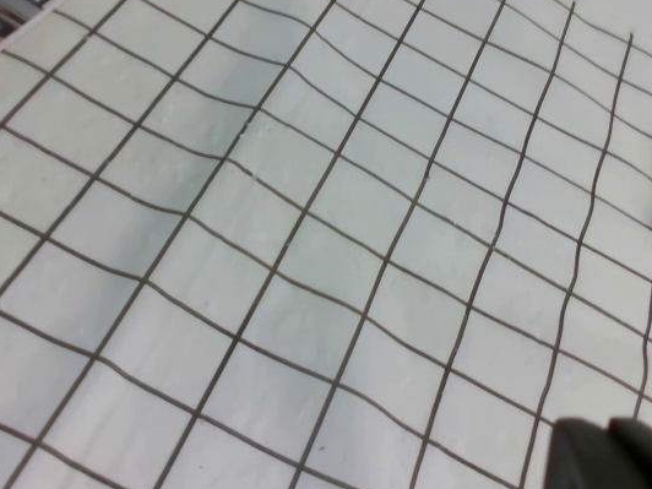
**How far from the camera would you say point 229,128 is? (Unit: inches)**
15.1in

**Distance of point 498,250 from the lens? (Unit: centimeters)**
40.3cm

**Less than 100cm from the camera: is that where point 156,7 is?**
yes

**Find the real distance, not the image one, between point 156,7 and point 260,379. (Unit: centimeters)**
22.2cm

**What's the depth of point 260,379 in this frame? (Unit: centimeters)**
31.8cm

